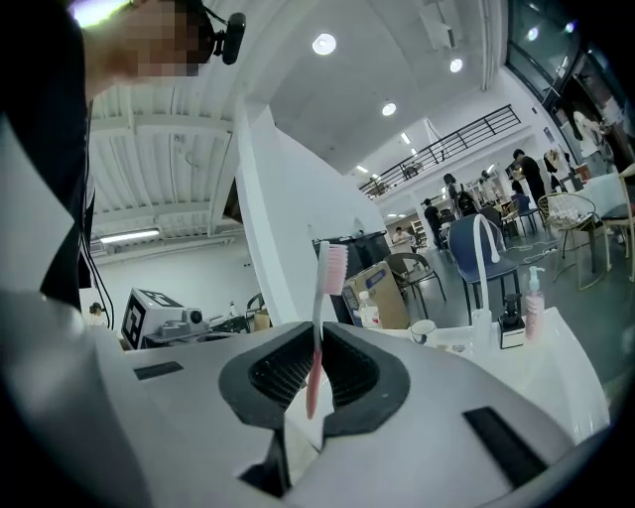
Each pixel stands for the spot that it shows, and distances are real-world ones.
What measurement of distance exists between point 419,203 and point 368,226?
2.862m

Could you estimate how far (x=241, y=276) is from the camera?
12.388ft

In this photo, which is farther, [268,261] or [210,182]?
[210,182]

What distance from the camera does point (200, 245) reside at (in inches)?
128.39

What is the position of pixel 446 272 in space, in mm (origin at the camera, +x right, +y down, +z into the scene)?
(2236, 394, 2157)

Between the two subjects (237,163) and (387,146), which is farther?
(387,146)

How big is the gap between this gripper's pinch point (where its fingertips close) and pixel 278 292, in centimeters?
70.9

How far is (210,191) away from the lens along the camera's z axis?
2.158m

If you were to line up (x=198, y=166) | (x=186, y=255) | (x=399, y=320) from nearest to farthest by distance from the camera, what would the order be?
(x=399, y=320)
(x=198, y=166)
(x=186, y=255)

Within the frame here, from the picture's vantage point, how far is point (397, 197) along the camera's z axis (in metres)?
5.134

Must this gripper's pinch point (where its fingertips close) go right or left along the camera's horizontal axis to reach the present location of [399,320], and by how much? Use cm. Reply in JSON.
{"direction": "right", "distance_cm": 71.1}

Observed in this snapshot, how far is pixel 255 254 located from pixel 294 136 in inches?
194.14

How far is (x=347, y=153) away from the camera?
5479mm

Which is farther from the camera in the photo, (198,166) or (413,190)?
(413,190)

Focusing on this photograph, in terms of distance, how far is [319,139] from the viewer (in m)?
4.817

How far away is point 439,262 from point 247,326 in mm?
3899

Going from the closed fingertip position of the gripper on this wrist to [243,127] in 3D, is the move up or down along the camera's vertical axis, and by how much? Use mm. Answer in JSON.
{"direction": "up", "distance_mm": 961}

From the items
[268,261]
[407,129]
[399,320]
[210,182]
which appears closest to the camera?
[268,261]

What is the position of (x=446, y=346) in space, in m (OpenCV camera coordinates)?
(0.393, 0.299, 0.331)

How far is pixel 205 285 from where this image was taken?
3.168m

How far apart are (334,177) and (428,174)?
12.180ft

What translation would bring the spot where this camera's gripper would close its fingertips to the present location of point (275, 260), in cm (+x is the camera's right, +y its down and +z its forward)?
(-21.3, -0.1, 61.7)

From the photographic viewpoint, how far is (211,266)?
11.130 feet

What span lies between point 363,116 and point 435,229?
14.298 feet

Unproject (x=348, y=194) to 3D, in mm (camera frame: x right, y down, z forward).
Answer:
(674, -1280, 3331)

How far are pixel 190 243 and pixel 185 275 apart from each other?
800mm

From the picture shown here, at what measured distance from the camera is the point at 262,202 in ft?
2.422
